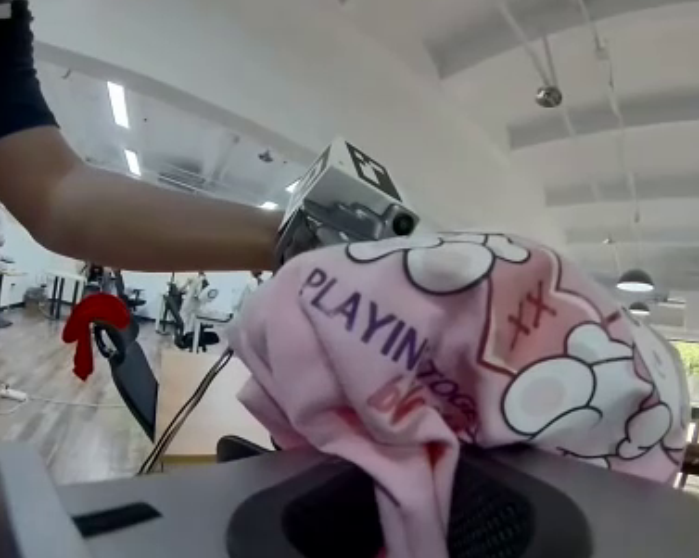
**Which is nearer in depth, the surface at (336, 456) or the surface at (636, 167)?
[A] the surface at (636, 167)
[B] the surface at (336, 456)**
B

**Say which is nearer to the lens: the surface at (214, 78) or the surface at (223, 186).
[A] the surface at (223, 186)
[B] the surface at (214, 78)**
B

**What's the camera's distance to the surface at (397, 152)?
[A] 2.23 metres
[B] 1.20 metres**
A

